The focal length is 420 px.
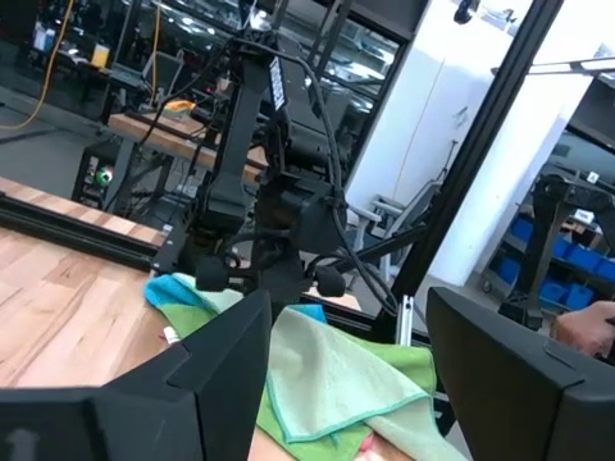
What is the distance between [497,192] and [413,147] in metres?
1.047

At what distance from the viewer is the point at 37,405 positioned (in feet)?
0.114

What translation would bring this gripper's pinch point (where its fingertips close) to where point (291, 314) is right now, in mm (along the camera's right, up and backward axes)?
(-34, -100, -486)

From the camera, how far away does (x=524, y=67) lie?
66.0 cm

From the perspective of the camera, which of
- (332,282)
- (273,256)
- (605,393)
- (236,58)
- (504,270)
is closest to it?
(605,393)

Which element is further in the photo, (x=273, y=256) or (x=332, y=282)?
(x=332, y=282)

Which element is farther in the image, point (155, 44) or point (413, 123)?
point (413, 123)

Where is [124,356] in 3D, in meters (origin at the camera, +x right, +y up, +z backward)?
(-0.208, -0.144, -0.469)

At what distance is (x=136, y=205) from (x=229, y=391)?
8.851 feet

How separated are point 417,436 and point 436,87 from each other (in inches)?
183.35

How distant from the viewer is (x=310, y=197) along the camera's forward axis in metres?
0.445

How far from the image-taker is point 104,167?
2.425 metres

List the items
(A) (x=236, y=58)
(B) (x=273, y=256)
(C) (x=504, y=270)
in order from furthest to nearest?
(C) (x=504, y=270)
(A) (x=236, y=58)
(B) (x=273, y=256)

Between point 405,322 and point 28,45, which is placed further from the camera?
point 28,45

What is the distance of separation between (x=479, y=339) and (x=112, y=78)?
435.7cm

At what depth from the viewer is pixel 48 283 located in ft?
1.752

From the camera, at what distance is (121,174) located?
201.4 centimetres

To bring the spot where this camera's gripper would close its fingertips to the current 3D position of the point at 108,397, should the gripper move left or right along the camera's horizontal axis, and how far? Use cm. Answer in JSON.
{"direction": "left", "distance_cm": 2.8}

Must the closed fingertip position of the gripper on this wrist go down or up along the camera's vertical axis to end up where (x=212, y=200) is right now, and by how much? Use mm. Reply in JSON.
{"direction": "up", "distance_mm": 66}

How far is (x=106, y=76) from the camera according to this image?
12.464ft

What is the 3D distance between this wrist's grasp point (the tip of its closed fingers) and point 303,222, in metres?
0.324

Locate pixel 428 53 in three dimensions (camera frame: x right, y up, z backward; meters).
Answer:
(1.314, 1.929, -4.508)

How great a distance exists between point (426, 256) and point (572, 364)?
690 millimetres

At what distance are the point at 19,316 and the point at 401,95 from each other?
4.658 m

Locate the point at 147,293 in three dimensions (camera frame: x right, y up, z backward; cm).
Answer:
(-22.8, -9.1, -59.0)

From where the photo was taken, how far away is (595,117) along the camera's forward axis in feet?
15.213

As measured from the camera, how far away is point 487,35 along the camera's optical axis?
14.640 ft
